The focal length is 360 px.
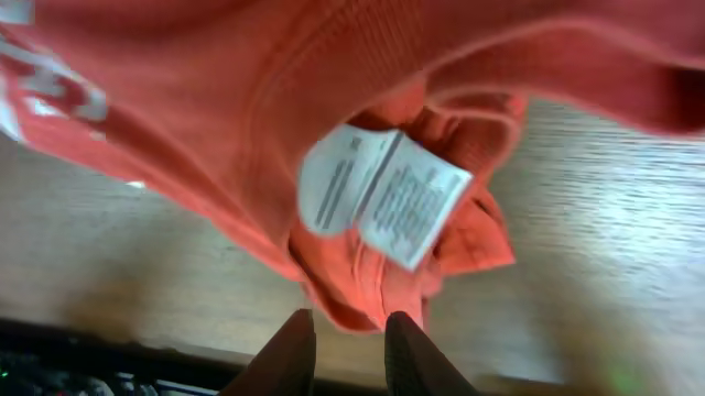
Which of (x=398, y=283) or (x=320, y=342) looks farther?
(x=320, y=342)

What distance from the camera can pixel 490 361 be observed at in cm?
21.5

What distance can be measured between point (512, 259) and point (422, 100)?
8.7cm

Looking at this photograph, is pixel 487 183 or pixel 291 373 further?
pixel 487 183

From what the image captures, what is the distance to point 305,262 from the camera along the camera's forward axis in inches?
6.58

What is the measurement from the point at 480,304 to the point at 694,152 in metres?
0.113

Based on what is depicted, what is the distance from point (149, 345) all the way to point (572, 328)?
1.046ft

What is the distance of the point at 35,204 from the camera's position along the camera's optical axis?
240 mm

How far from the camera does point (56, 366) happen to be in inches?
12.52

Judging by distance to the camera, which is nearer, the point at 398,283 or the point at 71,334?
the point at 398,283

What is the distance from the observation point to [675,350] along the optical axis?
180 mm

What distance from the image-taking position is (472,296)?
0.192 metres

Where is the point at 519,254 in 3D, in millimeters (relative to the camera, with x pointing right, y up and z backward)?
(82, -28, -172)

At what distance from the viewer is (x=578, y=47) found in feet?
0.364

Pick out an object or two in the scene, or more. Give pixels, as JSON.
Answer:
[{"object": "care label", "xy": [379, 204]}]

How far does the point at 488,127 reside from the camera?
12.8 centimetres

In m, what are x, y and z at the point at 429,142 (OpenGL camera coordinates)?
(0.030, 0.020, -0.133)

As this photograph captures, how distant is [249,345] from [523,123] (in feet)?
0.783
